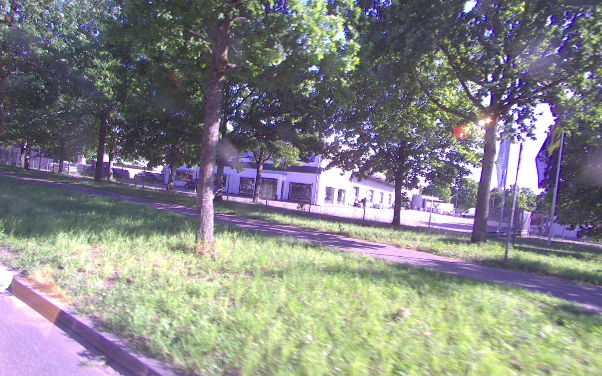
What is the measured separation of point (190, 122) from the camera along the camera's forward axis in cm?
1839

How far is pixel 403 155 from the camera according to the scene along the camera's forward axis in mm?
14941

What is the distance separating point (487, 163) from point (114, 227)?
11032 mm

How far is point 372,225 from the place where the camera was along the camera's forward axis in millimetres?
15138

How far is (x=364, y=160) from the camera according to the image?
1566cm

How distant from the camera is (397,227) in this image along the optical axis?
1488cm

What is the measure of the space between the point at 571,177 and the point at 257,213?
1946cm

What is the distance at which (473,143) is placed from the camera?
14411mm

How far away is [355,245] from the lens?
28.4 ft

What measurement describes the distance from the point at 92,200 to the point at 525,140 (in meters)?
14.6

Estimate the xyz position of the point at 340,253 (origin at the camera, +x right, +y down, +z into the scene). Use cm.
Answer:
(86, 123, 697)

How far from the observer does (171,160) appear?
2360 centimetres

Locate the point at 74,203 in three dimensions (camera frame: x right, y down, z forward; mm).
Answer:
(-7750, 225, 10522)

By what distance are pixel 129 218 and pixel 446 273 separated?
8466mm

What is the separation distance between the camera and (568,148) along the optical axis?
17.3 m

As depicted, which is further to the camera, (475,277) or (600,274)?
(600,274)

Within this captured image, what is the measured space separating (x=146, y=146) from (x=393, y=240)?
19013 millimetres

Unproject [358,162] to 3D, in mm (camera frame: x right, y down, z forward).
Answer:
(2985, -1715, 16329)

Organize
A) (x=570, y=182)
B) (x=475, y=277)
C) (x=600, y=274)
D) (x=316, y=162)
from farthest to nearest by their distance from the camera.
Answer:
1. (x=316, y=162)
2. (x=570, y=182)
3. (x=600, y=274)
4. (x=475, y=277)

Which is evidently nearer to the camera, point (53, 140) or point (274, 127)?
point (274, 127)

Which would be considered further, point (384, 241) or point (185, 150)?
point (185, 150)

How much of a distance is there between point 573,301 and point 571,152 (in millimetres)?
16618

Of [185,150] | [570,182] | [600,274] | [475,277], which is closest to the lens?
[475,277]
